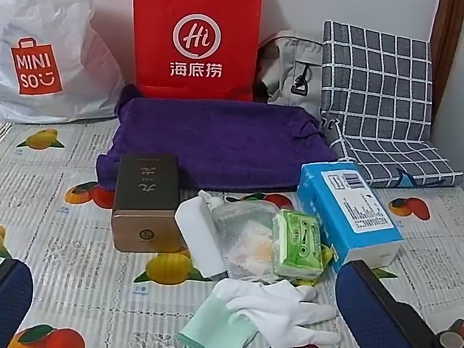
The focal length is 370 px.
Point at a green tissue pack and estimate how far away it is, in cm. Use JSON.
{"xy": [296, 244], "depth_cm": 37.5}
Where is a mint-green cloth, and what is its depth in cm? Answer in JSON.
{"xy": [215, 332], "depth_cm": 34.5}
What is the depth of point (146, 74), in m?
0.677
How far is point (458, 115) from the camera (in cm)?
69.5
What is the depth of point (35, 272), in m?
0.395
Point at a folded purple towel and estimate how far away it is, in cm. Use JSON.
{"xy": [220, 138], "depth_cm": 63.4}
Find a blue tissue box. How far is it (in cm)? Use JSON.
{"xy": [348, 213], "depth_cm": 41.8}
